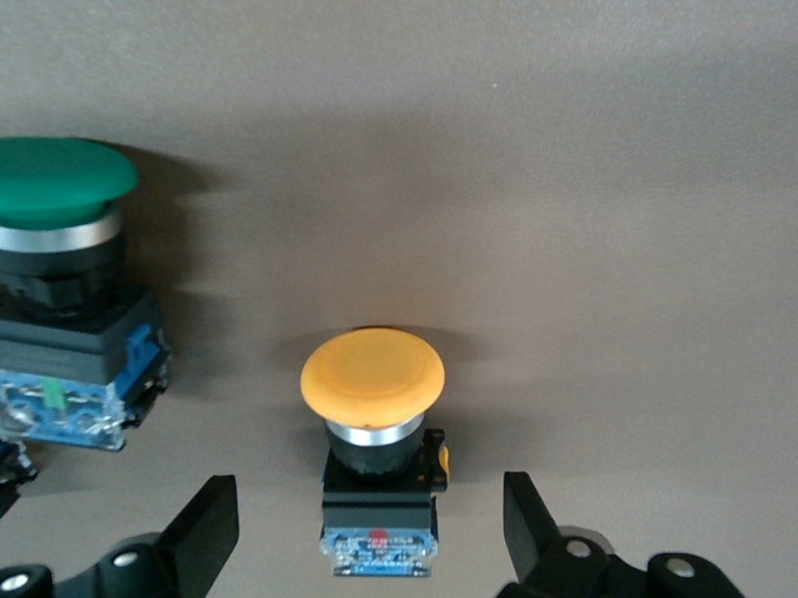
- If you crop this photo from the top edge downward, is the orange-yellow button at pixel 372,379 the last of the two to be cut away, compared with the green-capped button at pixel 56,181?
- yes
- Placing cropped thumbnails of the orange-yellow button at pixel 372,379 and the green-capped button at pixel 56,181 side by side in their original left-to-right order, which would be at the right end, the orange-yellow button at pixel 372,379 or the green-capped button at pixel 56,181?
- the orange-yellow button
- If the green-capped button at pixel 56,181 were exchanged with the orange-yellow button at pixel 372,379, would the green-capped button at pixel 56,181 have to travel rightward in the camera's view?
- yes
